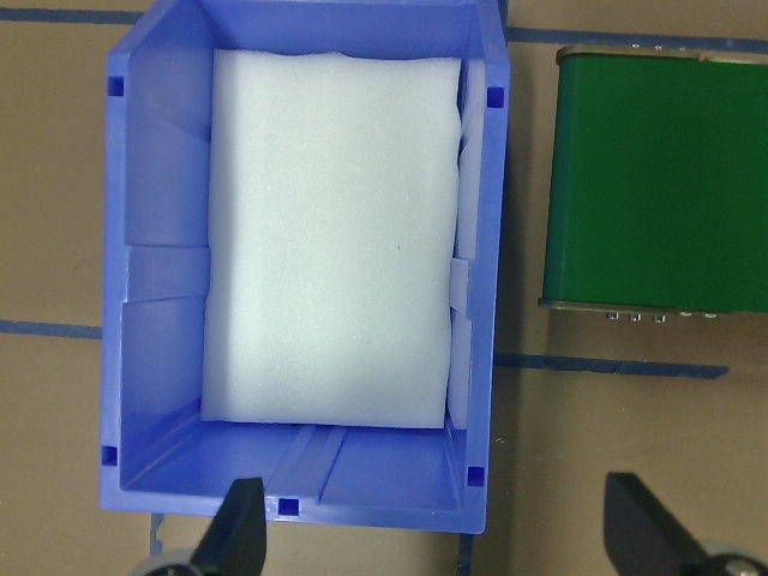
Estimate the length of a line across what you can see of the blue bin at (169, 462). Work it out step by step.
Real size ≈ 19.4 cm
Endpoints: (106, 259), (496, 266)
Size in pixels = √((496 − 106)² + (266 − 259)²) = 390 px
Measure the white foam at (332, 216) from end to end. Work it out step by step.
Real size ≈ 24.6 cm
Endpoints: (325, 422), (338, 55)
Size in pixels = √((338 − 325)² + (422 − 55)²) = 367 px
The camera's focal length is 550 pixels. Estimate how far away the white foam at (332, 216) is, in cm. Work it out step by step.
Depth = focal length × real size ÷ size in pixels = 550 × 24.6 ÷ 367 = 36.9 cm
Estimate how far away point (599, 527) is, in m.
0.408
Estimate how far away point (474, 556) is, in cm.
41.3
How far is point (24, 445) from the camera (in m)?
0.428
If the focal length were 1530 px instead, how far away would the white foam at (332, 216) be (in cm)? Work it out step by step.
Depth = focal length × real size ÷ size in pixels = 1530 × 24.6 ÷ 367 = 102.6 cm
